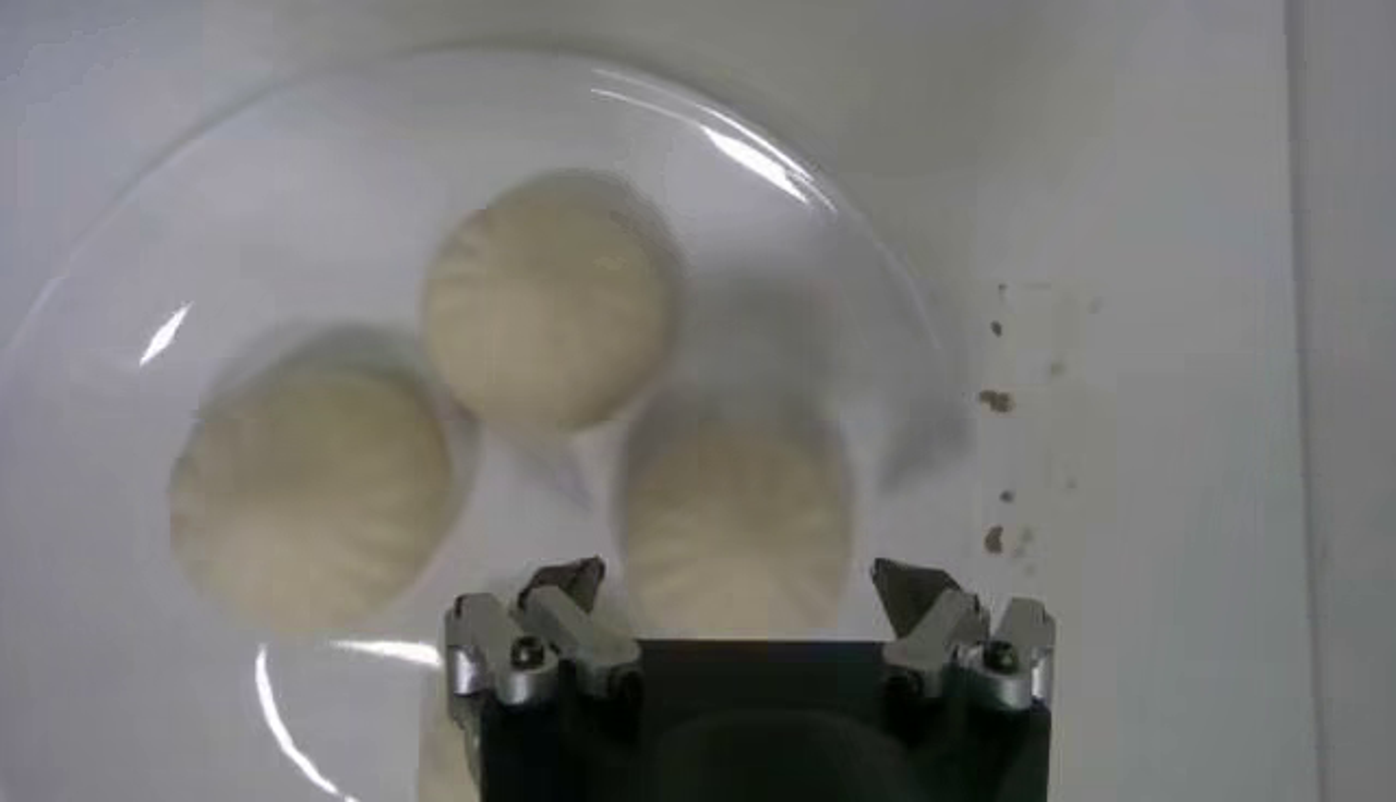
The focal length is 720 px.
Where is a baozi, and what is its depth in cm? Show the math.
Position in the image: (731, 521)
Edges: (624, 526), (851, 526)
Apparent size = 851 - 624 = 227 px
True size ≈ 8.3 cm
Distance = focal length · true size / apparent size = 720 · 8.3 / 227 = 26.3 cm
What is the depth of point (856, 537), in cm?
26.6
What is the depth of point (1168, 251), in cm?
30.1
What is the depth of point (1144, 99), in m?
0.303
